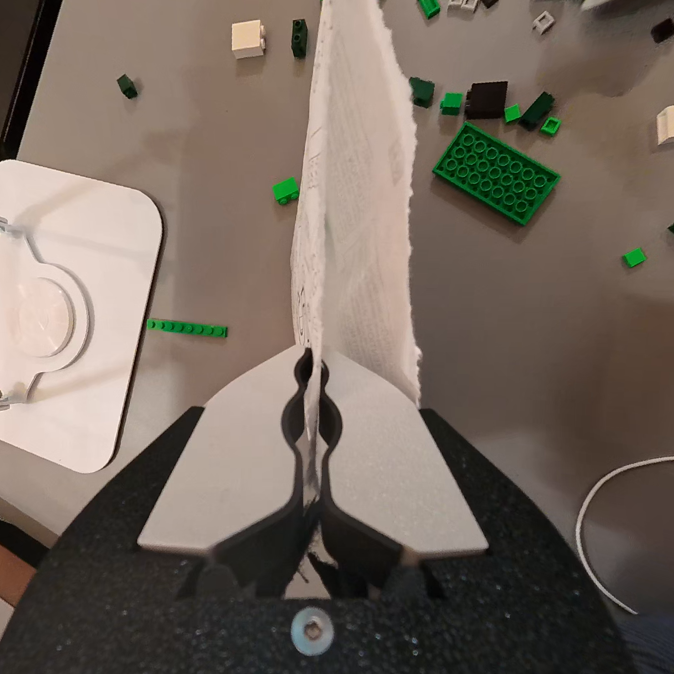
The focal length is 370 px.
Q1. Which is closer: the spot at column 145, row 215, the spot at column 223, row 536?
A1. I'd say the spot at column 223, row 536.

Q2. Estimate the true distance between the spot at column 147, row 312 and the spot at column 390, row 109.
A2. They're about 23.8 centimeters apart.

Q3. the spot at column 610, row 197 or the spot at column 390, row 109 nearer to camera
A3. The spot at column 390, row 109 sits closer.

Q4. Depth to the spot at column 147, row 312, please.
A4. I'd say 27.4 centimeters.

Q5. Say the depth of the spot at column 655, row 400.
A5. Approximately 22.8 centimeters.

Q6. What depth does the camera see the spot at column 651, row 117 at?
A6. 23.5 centimeters.

